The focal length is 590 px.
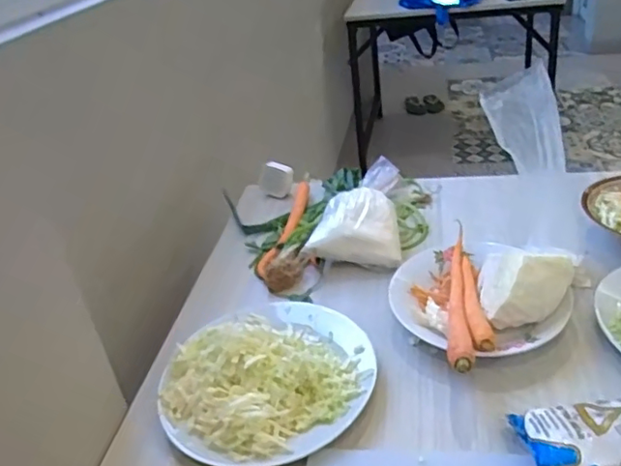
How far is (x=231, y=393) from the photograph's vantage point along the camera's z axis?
1.913ft

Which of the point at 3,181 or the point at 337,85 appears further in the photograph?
the point at 337,85

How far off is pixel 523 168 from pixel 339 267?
0.286 m

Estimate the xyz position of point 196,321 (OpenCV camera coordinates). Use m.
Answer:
(-0.144, 0.112, 0.756)

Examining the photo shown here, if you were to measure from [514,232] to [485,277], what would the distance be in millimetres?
183

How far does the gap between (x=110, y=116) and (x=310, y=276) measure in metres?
0.324

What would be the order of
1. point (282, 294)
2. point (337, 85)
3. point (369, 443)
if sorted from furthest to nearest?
point (337, 85) > point (282, 294) > point (369, 443)

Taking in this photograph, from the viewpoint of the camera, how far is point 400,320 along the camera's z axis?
67.4cm

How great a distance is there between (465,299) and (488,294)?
0.027 meters

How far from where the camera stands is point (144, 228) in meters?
0.807

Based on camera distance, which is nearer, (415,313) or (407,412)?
(407,412)

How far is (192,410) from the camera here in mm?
594

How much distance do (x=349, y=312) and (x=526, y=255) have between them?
0.728 feet

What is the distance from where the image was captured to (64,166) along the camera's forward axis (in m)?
0.663

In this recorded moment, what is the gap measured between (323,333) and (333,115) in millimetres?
2036

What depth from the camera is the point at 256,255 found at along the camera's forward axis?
0.856 m

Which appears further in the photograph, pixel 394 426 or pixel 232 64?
pixel 232 64

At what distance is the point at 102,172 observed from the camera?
27.92 inches

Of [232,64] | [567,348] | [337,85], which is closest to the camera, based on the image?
[567,348]

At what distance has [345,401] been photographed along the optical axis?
0.583m

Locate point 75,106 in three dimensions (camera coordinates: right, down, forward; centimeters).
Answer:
(-26.0, -14.0, 65.2)

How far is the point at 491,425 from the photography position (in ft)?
1.860

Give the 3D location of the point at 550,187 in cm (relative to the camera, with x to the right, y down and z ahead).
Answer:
(36.0, -6.9, 86.3)
